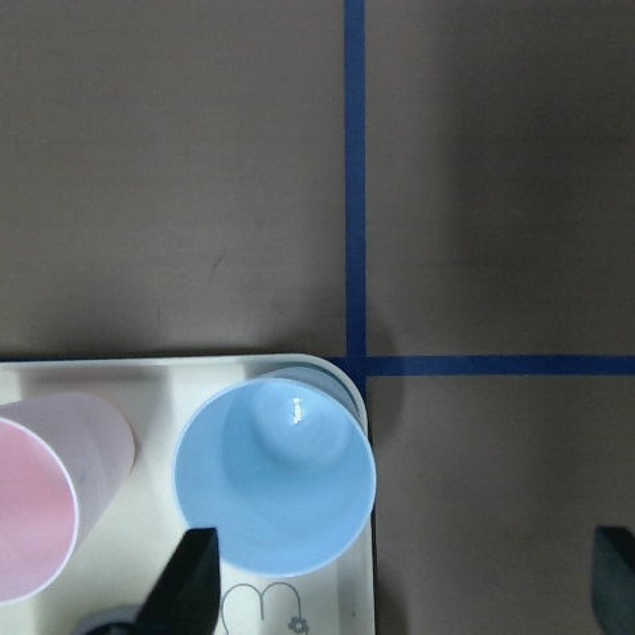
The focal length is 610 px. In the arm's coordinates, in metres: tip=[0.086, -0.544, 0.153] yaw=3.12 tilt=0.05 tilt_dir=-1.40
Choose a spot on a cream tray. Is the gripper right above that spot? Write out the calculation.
Cream tray: at (72, 376)
Where the gripper would land: (394, 412)
Error right in the picture ≈ -0.164 m
Error up in the picture ≈ 0.021 m
Picture right, in the arm's axes = (cos(yaw), sin(yaw)) = (cos(3.12), sin(3.12)) = (-1.000, 0.022)
Picture up, in the arm's axes = (-sin(yaw), cos(yaw)) = (-0.022, -1.000)
Move = error right × picture right + error up × picture up = -0.164 × (-1.000, 0.022) + 0.021 × (-0.022, -1.000) = (0.164, -0.025) m
Target = tip + move = (0.086, -0.544) + (0.164, -0.025) = (0.250, -0.569) m
Distance to move = √(0.164² + (-0.025)²) = 0.166 m
Lined up (within 0.02 m)? 0.166 ≥ 0.02, so no
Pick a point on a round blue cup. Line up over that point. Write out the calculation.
Round blue cup: at (275, 476)
Where the gripper would land: (394, 412)
Error right in the picture ≈ -0.059 m
Error up in the picture ≈ -0.028 m
Picture right, in the arm's axes = (cos(yaw), sin(yaw)) = (cos(3.12), sin(3.12)) = (-1.000, 0.022)
Picture up, in the arm's axes = (-sin(yaw), cos(yaw)) = (-0.022, -1.000)
Move = error right × picture right + error up × picture up = -0.059 × (-1.000, 0.022) + (-0.028) × (-0.022, -1.000) = (0.060, 0.027) m
Target = tip + move = (0.086, -0.544) + (0.060, 0.027) = (0.146, -0.517) m
Distance to move = √(0.060² + 0.027²) = 0.066 m
Lined up to begin with (within 0.02 m)? 0.066 ≥ 0.02, so no
